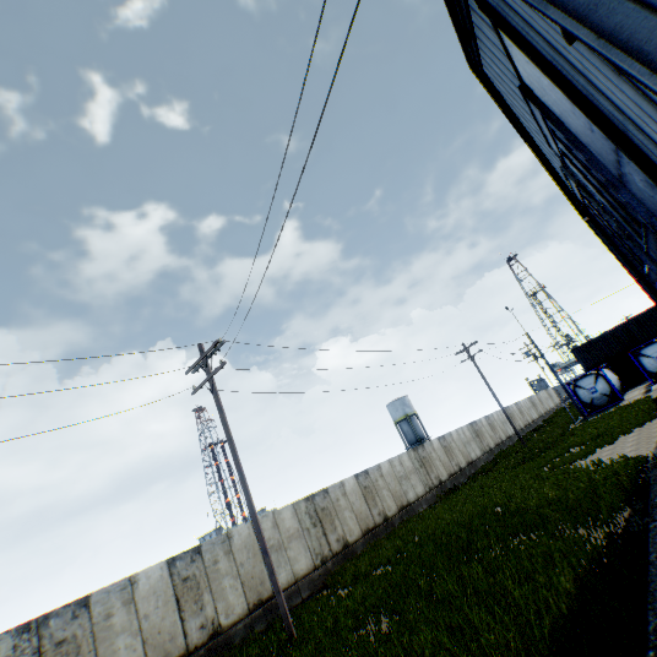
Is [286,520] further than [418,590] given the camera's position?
Yes

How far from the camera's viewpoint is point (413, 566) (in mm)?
12400

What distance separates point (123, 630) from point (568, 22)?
17.6 metres

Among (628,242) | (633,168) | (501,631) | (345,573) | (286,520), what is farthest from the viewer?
(286,520)

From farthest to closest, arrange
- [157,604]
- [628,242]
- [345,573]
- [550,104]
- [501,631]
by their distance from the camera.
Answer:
[345,573]
[628,242]
[157,604]
[550,104]
[501,631]

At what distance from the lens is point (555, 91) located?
28.9ft

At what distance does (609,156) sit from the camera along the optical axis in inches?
345

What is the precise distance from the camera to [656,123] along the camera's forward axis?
5.26m

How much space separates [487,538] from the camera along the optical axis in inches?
465

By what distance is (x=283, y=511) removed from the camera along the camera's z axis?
1840cm

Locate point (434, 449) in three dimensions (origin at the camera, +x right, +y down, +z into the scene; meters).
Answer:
(8.19, 9.17, 29.86)

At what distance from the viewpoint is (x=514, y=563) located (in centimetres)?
855

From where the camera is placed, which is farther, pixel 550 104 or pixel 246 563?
pixel 246 563

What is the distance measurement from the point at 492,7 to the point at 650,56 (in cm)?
640

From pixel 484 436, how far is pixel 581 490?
27165 mm

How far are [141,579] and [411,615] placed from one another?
946 centimetres

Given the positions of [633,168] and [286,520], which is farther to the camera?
[286,520]

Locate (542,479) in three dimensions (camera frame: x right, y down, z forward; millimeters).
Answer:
(8704, 6107, 15665)

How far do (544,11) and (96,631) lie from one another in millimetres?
17632

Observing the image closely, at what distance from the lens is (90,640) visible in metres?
12.0

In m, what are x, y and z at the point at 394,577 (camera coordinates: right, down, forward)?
(2.11, 7.82, 12.51)

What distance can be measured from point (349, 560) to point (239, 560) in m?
4.97

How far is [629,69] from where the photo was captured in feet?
12.4
